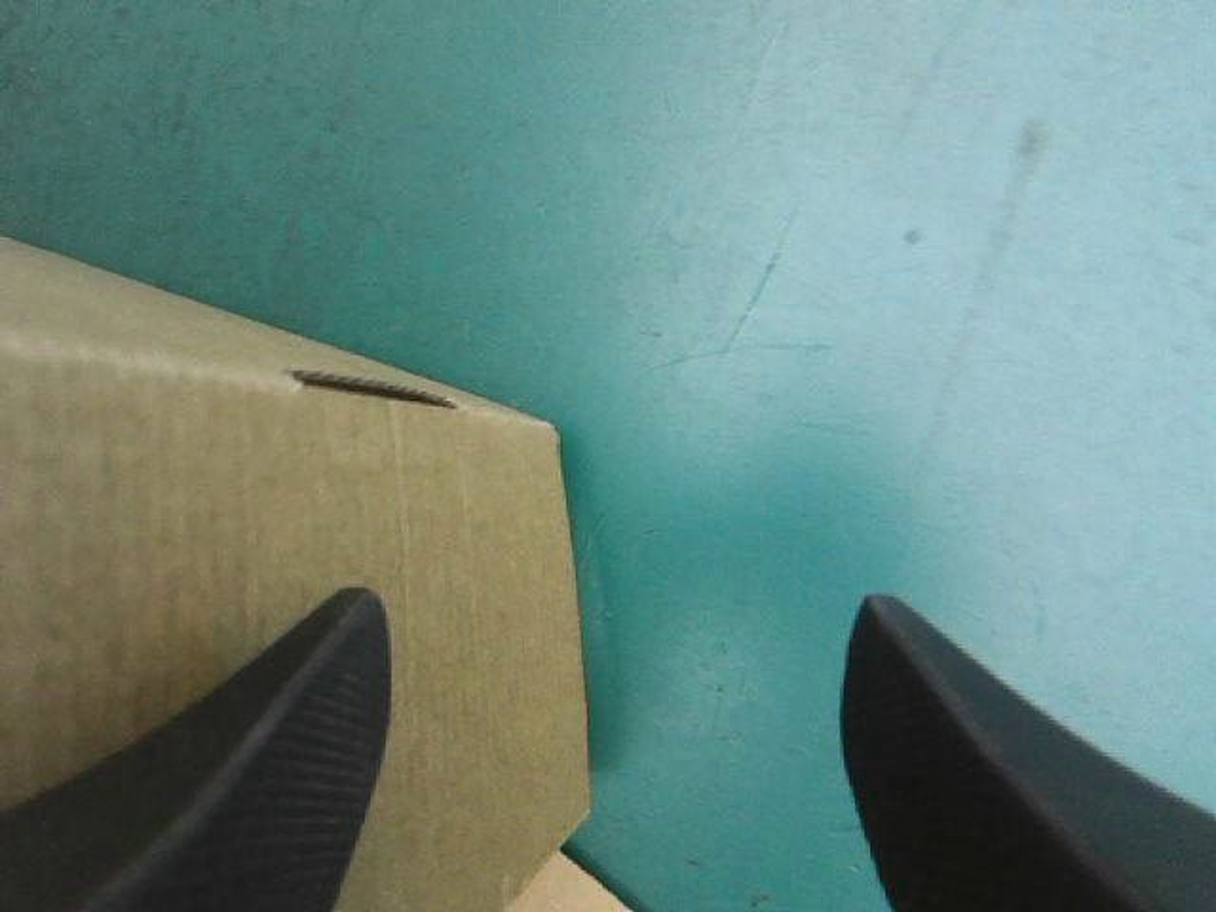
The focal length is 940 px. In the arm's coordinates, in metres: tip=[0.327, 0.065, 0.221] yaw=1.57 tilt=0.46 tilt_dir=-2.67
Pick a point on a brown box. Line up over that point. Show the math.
Brown box: at (213, 470)
Where the gripper would land: (716, 551)
Error right in the picture: about -0.054 m
Error up in the picture: about 0.023 m
Picture right, in the arm's axes = (cos(yaw), sin(yaw)) = (cos(1.57), sin(1.57)) = (0.001, 1.000)
Picture up, in the arm's axes = (-sin(yaw), cos(yaw)) = (-1.000, 0.001)
Move = error right * picture right + error up * picture up = -0.054 * (0.001, 1.000) + 0.023 * (-1.000, 0.001) = (-0.023, -0.054) m
Target = tip + move = (0.327, 0.065) + (-0.023, -0.054) = (0.304, 0.011) m
Length of the move = sqrt((-0.023)^2 + (-0.054)^2) = 0.059 m
Lined up already (within 0.02 m)? 0.059 >= 0.02, so no
